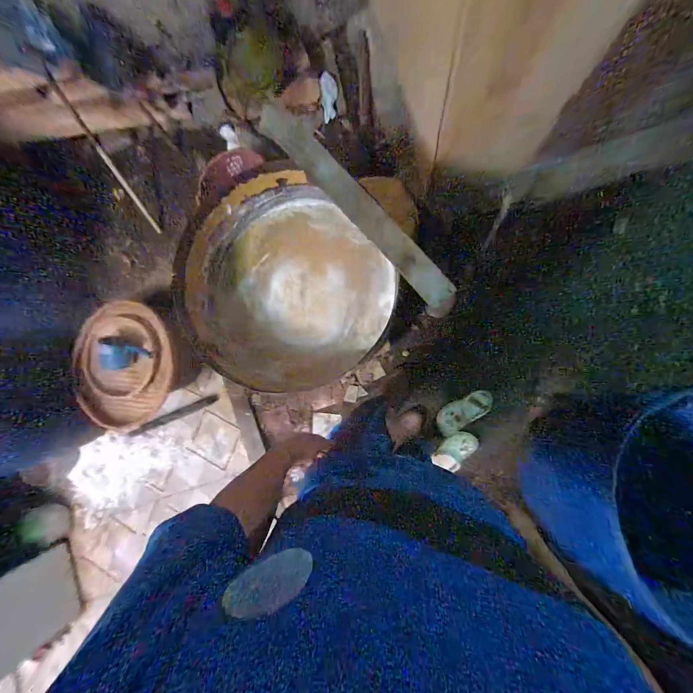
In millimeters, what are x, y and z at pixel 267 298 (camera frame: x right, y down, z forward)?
(-253, -152, 961)

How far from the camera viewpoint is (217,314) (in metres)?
1.025

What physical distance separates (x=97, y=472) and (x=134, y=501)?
0.268 meters

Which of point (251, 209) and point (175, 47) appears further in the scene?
point (175, 47)

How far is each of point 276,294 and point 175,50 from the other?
45.44 inches

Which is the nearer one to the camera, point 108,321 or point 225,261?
point 225,261

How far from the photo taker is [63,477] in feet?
5.639

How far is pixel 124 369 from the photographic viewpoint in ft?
4.591

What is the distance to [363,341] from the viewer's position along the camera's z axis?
0.932 meters

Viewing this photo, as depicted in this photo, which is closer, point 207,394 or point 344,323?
point 344,323

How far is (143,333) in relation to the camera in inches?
52.95

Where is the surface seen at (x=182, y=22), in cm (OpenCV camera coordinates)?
(-62.3, -123.4, 114.2)

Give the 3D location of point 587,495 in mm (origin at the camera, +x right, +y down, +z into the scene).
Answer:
(563, 349, 700)

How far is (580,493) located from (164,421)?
5.876 ft

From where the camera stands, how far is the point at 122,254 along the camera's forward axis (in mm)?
1396

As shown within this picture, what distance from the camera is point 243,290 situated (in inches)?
39.84

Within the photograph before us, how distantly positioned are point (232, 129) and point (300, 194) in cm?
91.4

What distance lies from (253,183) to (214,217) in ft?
0.494

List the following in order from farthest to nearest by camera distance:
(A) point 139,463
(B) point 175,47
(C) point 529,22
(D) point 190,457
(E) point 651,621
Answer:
(A) point 139,463 > (D) point 190,457 > (B) point 175,47 > (C) point 529,22 > (E) point 651,621

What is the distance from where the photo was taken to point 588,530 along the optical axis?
68.4 cm

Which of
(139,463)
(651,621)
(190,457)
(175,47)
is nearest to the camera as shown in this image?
(651,621)

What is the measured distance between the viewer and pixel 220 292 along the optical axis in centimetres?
100.2

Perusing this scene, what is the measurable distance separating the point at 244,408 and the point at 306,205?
98.9 cm
